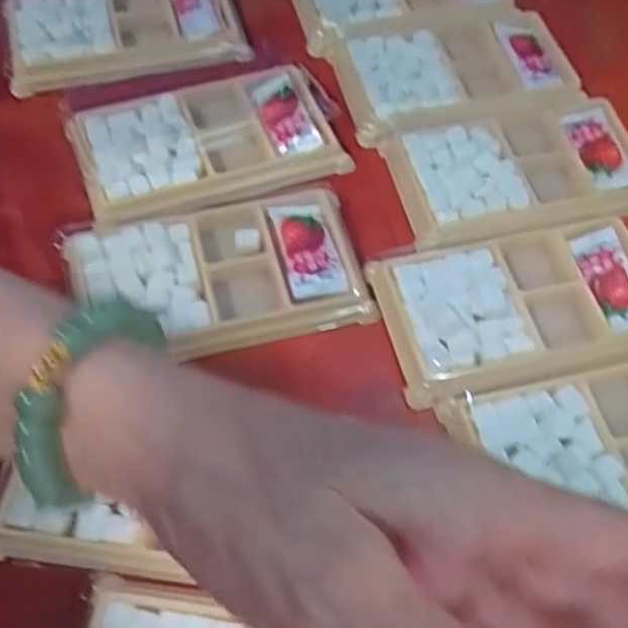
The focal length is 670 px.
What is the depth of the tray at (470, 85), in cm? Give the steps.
Opposite edges: (345, 96), (554, 39)
Real size ≈ 12.8 cm
Size in the image = √((554 − 345)² + (96 − 39)²) = 217 px
Distance = focal length × real size ÷ size in the image = 670 × 12.8 ÷ 217 = 39.5 cm
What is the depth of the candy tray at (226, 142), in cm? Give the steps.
Opposite edges: (81, 173), (325, 119)
Real size ≈ 13.1 cm
Size in the image = √((325 − 81)² + (173 − 119)²) = 250 px
Distance = focal length × real size ÷ size in the image = 670 × 13.1 ÷ 250 = 35.1 cm
